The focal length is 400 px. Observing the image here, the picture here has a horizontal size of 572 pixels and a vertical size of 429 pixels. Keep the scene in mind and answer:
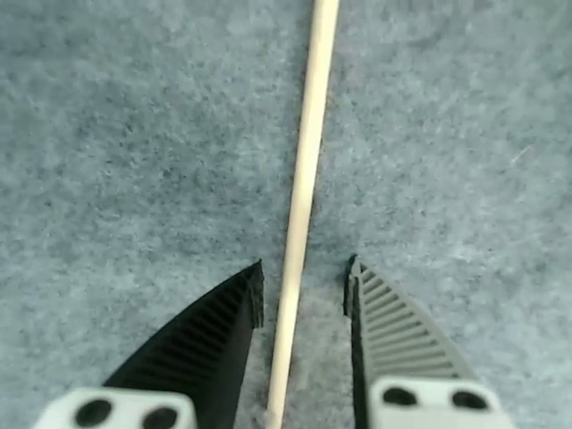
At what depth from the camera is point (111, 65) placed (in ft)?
0.336

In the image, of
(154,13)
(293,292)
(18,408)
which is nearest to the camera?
(154,13)

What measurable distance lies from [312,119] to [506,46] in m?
0.049

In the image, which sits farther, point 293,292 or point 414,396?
point 293,292

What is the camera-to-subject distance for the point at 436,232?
11.4cm

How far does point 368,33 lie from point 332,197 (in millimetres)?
42

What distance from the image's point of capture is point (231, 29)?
98mm

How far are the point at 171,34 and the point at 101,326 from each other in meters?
0.092

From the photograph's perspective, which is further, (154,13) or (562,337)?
(562,337)

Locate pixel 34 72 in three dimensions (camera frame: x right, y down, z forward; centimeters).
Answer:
(-6.5, -3.6, 10.4)

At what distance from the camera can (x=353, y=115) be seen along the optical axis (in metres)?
0.104

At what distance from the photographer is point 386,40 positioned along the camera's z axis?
0.097 meters

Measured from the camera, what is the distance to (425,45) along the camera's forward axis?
0.097 meters

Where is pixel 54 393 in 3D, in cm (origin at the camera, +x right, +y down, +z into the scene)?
(-8.1, 6.3, 14.2)

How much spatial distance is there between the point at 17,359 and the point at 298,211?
111mm

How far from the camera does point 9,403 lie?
146 millimetres

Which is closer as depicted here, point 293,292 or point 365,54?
point 365,54

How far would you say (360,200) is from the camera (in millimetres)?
112

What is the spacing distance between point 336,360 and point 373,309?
41mm

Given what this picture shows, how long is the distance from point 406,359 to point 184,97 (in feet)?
0.269

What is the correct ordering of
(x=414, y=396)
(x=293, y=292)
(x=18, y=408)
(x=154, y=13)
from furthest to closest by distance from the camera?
(x=18, y=408) > (x=293, y=292) > (x=154, y=13) > (x=414, y=396)

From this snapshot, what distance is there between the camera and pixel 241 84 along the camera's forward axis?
10.3 cm

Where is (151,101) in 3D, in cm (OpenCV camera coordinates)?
(-3.5, -2.9, 10.5)
